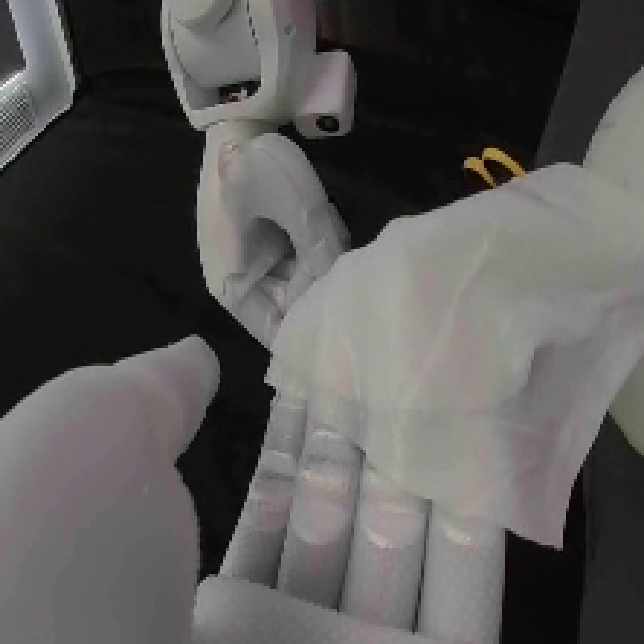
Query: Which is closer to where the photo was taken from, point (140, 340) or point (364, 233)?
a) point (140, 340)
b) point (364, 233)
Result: a)
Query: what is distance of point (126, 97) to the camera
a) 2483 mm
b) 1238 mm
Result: b)
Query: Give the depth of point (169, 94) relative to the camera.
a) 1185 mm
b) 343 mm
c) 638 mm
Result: a)
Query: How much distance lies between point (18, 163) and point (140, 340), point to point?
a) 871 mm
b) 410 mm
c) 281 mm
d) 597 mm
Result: a)
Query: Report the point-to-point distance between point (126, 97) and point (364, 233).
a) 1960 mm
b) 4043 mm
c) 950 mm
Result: c)
